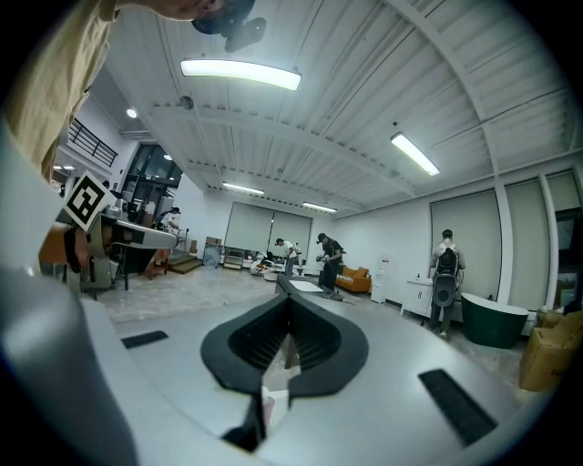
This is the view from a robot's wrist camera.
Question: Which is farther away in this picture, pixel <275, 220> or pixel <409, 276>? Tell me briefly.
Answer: Between pixel <275, 220> and pixel <409, 276>, the greater distance from the camera belongs to pixel <275, 220>.

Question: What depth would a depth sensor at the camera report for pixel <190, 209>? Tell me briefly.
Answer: Looking through the camera, pixel <190, 209> is about 14.8 feet away.

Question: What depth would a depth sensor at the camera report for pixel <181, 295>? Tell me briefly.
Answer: In camera coordinates, pixel <181, 295> has a depth of 6.0 feet.

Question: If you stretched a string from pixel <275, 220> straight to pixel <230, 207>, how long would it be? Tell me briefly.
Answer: As the crow flies, pixel <275, 220> to pixel <230, 207> is 5.8 feet.

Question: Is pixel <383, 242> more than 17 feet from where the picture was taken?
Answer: No

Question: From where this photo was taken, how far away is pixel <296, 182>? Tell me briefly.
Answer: Seen from the camera, pixel <296, 182> lies at a depth of 11.5 feet.

